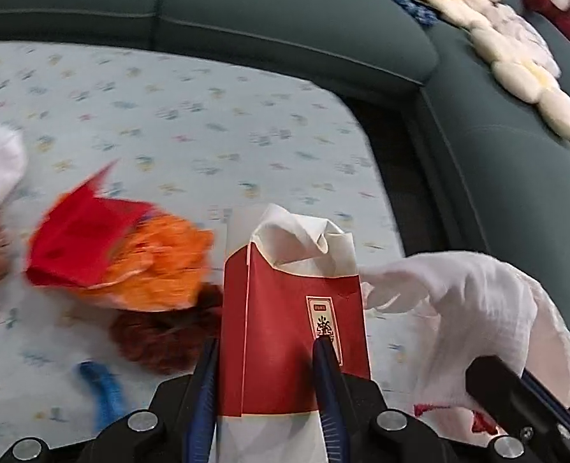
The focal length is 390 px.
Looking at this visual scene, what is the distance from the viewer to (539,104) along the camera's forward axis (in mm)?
875

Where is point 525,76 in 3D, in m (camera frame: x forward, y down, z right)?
(0.863, -0.424, 0.657)

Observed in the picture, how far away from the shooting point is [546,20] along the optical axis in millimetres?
1317

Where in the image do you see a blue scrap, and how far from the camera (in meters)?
(102, 392), 0.216 meters

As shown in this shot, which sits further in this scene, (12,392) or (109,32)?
(109,32)

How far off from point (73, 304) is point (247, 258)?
0.194 m

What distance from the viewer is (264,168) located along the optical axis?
1.236 feet

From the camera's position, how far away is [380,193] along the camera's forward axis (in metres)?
0.423

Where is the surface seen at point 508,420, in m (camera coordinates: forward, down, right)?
(0.114, 0.067, 0.083)

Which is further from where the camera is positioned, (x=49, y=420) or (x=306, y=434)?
(x=49, y=420)

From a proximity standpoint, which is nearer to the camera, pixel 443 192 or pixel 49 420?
pixel 49 420

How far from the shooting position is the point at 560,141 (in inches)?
33.86

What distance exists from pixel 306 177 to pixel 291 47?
54.5 cm

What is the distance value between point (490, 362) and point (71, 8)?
85.8 cm

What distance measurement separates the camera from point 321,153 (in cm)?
42.0

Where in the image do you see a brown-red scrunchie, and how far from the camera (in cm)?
(162,334), 23.6 cm

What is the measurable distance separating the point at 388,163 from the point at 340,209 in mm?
882

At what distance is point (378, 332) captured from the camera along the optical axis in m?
0.326

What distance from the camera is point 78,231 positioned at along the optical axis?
9.50 inches
